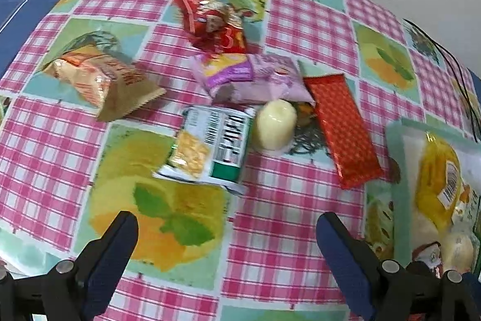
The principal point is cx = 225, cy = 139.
**Question:** Find the orange-brown packet in the camera frame (x right, y down, z forward) and report its coordinates in millimetres.
**Answer:** (-93, -50, 171)

**Question:** With the camera at the origin and axes x right, y down, z forward, what are the coordinates of the green-white cracker pack in millimetres?
**Answer:** (-11, 1, 185)

**Question:** Roughly where is the red foil bar relative to the camera, in millimetres? Use x right, y down, z forward for the axes and give x, y, z.
**Answer:** (116, -17, 229)

**Question:** Suppose the camera sits at the origin with axes x right, y down, z forward. Where, in millimetres, is the cream jelly cup?
**Answer:** (38, -18, 194)

